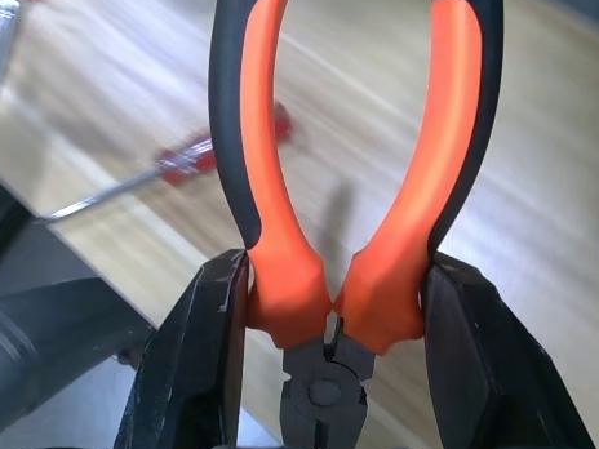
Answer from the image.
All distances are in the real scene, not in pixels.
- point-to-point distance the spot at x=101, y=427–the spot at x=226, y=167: 109 cm
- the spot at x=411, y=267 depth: 12 cm
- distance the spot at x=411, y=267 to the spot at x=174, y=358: 6 cm
